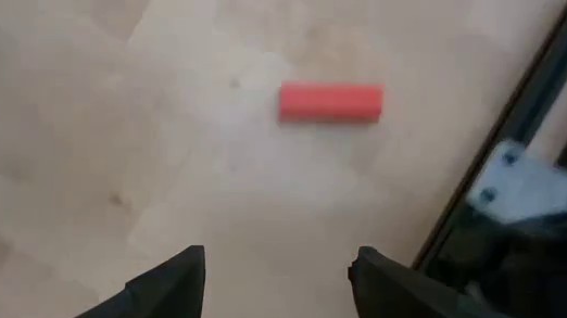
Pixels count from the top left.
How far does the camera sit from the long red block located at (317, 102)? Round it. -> Estimated at 27 centimetres.
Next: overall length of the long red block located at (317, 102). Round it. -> Roughly 8 centimetres.
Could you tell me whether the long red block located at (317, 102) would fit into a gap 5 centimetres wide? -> Yes.
